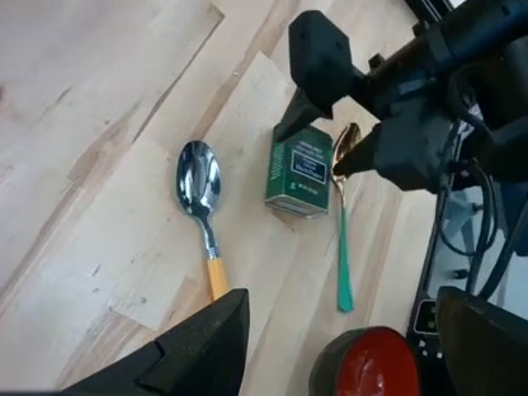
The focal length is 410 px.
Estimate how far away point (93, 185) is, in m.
0.296
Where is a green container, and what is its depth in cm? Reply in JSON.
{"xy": [298, 183], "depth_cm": 37.9}
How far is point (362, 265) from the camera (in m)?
0.461
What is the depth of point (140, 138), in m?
0.323
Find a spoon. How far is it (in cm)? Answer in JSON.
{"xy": [197, 165], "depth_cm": 32.4}
